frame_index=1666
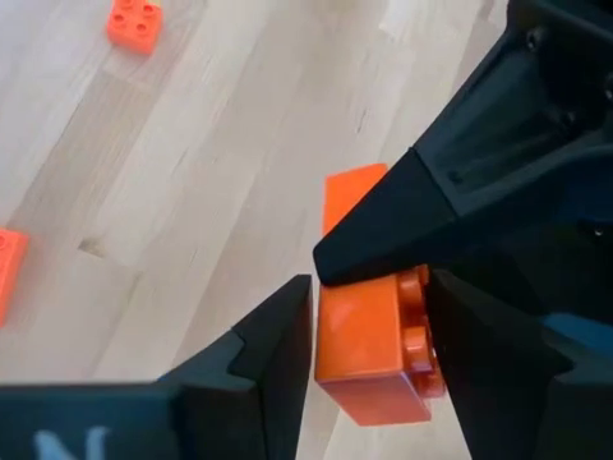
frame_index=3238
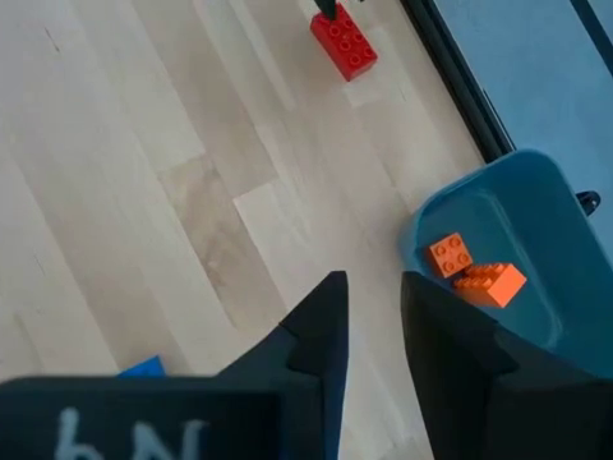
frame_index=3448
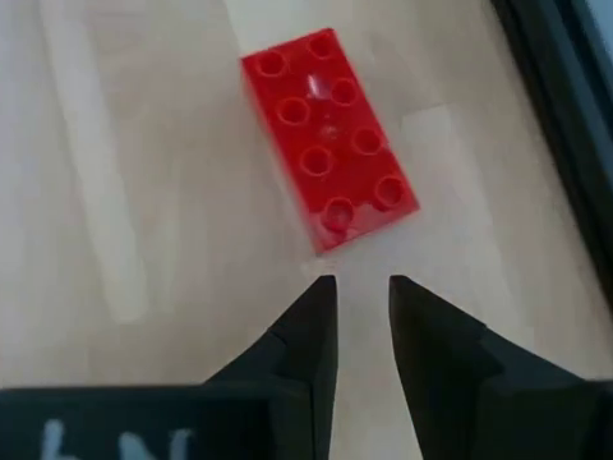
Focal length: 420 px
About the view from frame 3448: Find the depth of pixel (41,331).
about 0.128 m
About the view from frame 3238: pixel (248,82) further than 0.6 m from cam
no
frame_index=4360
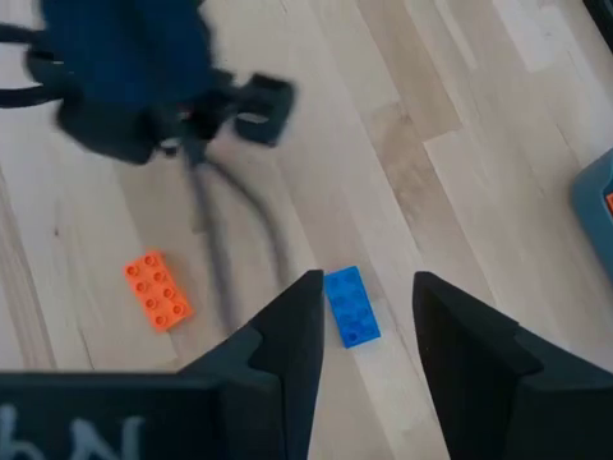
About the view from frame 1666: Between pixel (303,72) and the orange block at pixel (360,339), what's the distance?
about 0.322 m
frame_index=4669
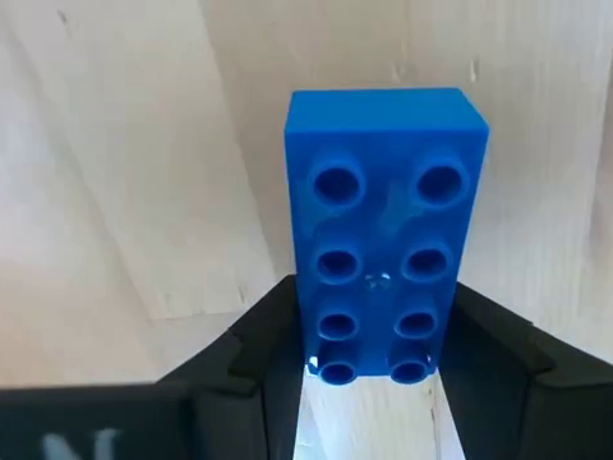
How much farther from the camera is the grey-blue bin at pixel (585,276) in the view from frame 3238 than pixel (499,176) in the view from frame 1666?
0.268 m
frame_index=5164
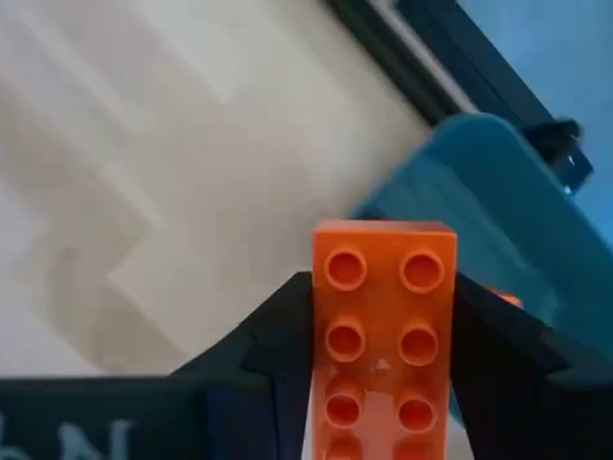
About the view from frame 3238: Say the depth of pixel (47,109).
about 0.355 m
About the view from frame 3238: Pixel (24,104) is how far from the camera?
about 0.352 m
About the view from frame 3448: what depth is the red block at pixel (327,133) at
about 0.124 m
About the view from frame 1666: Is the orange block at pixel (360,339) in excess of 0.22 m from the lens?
no
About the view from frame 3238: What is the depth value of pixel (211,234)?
about 0.363 m
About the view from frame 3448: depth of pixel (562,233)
about 0.143 m
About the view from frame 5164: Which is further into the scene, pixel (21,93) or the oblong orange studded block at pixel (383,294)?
pixel (21,93)
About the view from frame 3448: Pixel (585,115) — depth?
about 0.137 m
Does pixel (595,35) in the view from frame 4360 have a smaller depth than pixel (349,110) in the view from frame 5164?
no
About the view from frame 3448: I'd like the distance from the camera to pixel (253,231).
about 0.137 m
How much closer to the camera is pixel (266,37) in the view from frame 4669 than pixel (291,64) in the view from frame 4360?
0.320 m
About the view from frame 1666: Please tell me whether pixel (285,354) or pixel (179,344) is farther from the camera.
pixel (179,344)
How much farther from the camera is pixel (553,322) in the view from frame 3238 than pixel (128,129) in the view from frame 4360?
0.165 m
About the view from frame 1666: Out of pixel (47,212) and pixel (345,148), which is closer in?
pixel (47,212)
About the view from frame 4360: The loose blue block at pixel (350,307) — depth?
about 0.354 m
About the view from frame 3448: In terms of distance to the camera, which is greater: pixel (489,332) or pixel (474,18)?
pixel (474,18)
